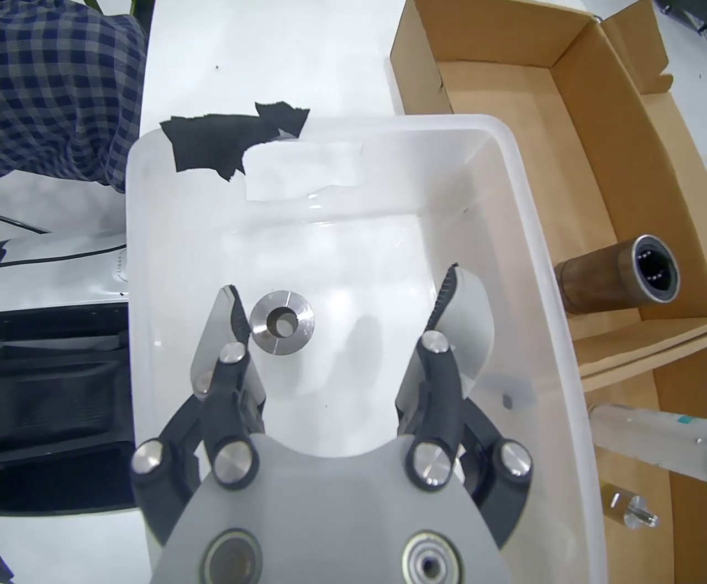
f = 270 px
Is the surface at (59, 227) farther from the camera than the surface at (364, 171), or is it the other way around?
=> The surface at (59, 227) is further.
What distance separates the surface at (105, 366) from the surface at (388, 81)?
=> About 25.0 inches.
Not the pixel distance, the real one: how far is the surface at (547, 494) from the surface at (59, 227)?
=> ~45.5 inches
